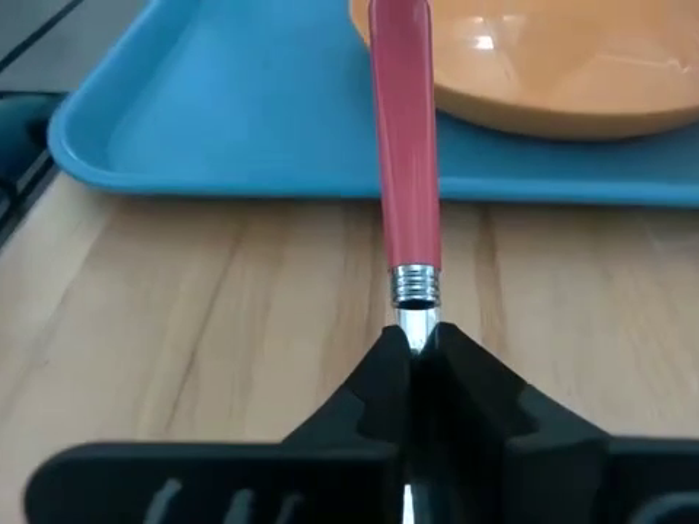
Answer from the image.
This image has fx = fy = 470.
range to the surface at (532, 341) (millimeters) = 172
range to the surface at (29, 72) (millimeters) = 2015
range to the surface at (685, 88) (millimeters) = 244
